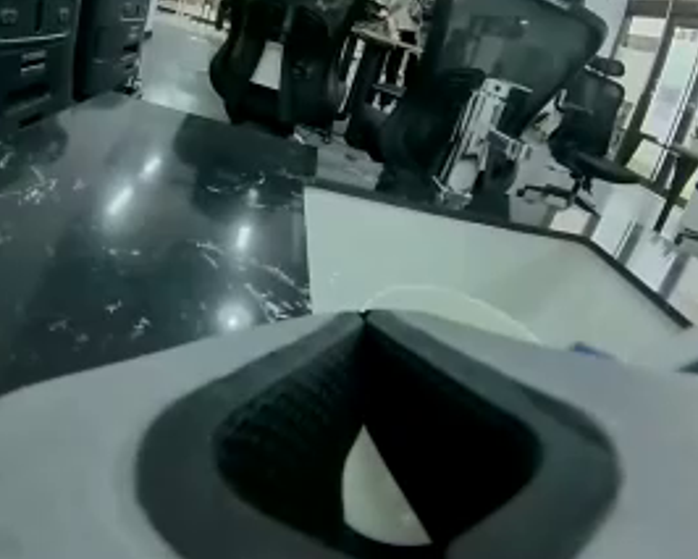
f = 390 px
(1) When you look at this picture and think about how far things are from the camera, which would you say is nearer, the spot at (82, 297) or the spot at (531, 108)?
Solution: The spot at (82, 297).
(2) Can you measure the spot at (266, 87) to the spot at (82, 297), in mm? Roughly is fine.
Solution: ~1167 millimetres.
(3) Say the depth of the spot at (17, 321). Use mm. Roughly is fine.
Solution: ~171 millimetres.
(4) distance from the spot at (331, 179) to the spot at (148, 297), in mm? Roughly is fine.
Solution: ~280 millimetres.
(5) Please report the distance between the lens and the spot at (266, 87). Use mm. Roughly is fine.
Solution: ~1173 millimetres.
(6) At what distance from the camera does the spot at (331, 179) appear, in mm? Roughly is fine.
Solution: ~451 millimetres.
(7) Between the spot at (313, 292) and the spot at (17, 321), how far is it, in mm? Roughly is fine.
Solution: ~183 millimetres.
